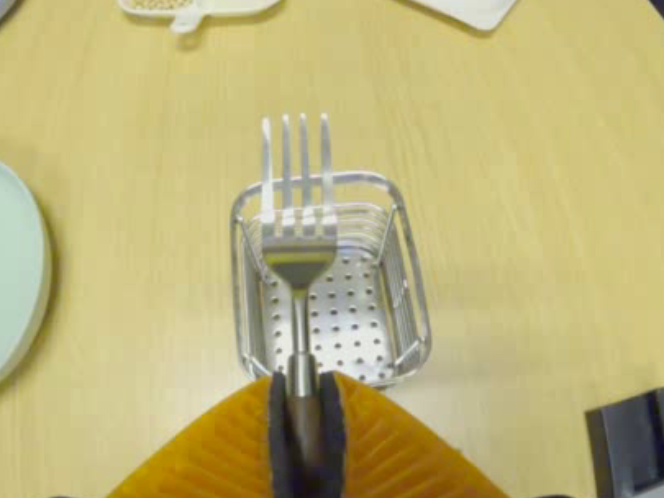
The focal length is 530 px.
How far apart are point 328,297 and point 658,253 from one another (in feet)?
0.746

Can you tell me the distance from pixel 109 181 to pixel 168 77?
0.112m

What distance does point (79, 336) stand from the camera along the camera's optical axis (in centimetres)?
29.6

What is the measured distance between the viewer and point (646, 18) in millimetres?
411

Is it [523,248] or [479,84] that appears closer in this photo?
[523,248]

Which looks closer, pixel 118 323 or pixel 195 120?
pixel 118 323

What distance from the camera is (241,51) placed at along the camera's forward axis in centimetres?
39.4

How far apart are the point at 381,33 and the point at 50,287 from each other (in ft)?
1.103

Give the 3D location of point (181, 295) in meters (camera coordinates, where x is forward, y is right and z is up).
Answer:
(0.311, -0.090, -0.035)

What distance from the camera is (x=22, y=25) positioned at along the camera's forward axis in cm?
41.4

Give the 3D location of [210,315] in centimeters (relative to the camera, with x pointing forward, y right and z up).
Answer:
(30.6, -7.0, -4.7)

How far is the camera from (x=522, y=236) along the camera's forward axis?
326mm

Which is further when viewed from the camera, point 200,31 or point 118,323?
point 200,31

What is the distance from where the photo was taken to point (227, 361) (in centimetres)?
29.4

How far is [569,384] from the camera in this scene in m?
0.284

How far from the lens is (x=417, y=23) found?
0.406 metres

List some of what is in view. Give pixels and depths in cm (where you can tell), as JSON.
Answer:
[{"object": "table", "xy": [571, 172], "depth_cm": 34.5}, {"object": "wire cutlery holder", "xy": [407, 271]}, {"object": "metal fork", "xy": [300, 261]}]

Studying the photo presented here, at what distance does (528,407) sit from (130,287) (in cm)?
25.0
